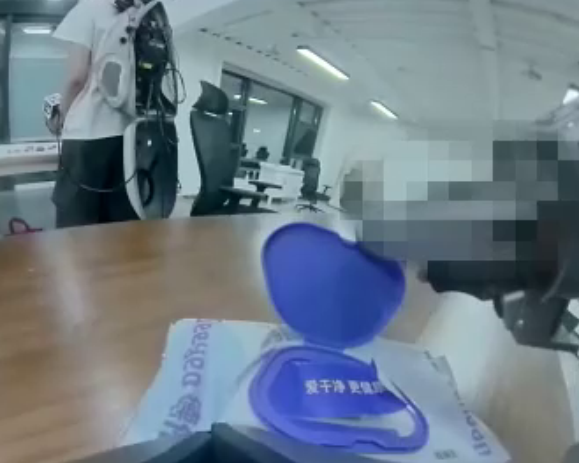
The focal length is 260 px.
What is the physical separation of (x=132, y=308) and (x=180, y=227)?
224 mm

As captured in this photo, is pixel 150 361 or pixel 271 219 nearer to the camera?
pixel 150 361

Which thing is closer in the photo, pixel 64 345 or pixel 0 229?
pixel 64 345

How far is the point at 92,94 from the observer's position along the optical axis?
0.722 meters

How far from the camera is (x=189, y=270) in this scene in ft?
0.905

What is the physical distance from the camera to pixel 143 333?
0.163 meters

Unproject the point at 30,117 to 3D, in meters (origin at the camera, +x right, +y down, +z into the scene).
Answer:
(-3.217, -1.819, 2.496)

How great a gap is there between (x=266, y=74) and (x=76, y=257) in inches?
222.87

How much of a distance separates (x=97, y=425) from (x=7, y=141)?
4.383 meters

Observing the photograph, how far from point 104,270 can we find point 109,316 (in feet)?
0.271

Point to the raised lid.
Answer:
(329,284)

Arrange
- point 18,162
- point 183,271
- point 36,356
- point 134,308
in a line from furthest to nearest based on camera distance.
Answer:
point 18,162 > point 183,271 > point 134,308 > point 36,356

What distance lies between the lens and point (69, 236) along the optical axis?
28.1 centimetres

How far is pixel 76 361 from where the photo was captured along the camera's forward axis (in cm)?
11.7

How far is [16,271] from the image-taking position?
17.8cm

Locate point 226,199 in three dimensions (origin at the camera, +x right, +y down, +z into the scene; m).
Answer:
(-0.346, -0.186, 1.492)

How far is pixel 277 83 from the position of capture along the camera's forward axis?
17.518 feet

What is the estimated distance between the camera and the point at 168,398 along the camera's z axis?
116mm

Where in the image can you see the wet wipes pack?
(449,414)
